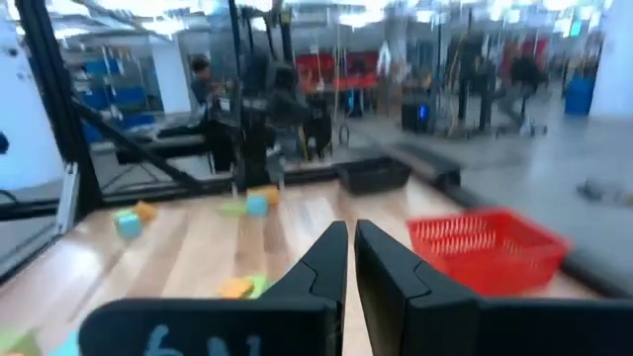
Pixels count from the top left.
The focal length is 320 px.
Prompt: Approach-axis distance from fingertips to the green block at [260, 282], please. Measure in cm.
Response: 21.5 centimetres ahead.

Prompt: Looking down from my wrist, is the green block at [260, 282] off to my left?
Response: Yes.

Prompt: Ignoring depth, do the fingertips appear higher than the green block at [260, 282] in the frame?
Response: Yes.

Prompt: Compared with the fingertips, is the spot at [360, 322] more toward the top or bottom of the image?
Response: The spot at [360, 322] is nearer the bottom of the image than the fingertips.

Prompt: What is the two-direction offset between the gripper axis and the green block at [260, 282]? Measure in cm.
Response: The gripper should go 8.0 centimetres left and 18.8 centimetres down.

